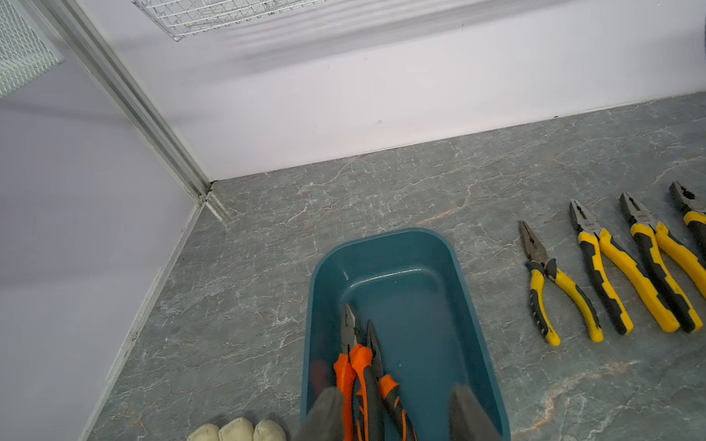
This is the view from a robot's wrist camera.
From the viewpoint of this photo, the dark teal storage box at 420,288 is 0.372 m away.
Of the surface at 318,330 and the surface at 237,163, the camera is farther from the surface at 237,163.
Of the surface at 304,412 and the surface at 257,354, the one sitting further away is the surface at 257,354.
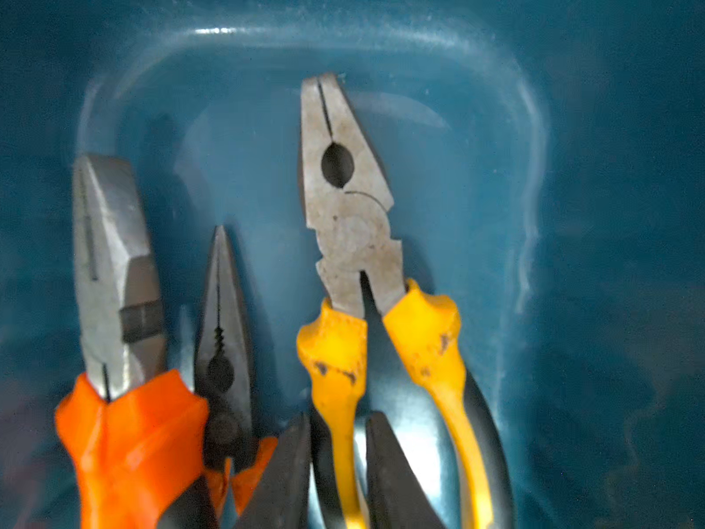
From the viewpoint of this photo, the surface at 170,90 is 0.087 m away.
Of the surface at 122,304 and the surface at 261,451, the camera is farther from the surface at 261,451.
Of the surface at 468,363 and the surface at 252,487, the one sitting further away is the surface at 468,363.
